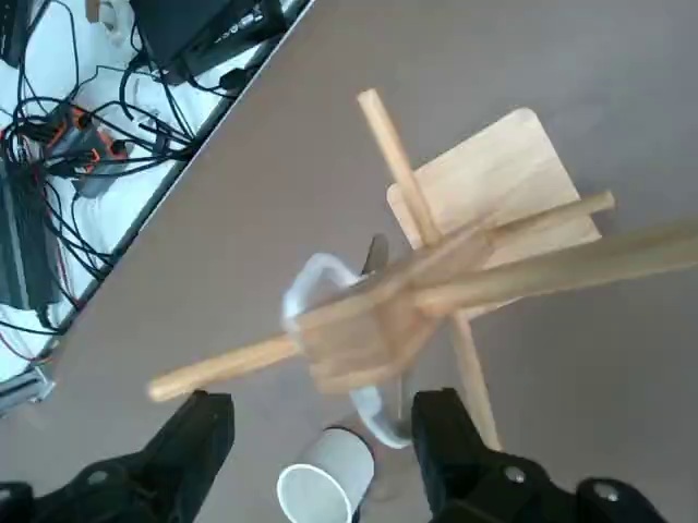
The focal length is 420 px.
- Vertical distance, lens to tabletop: 43.3 cm
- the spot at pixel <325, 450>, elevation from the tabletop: 4.4 cm
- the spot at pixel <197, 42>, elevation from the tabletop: 4.4 cm
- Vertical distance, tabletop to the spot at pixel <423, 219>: 23.3 cm
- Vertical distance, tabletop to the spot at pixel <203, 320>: 0.0 cm
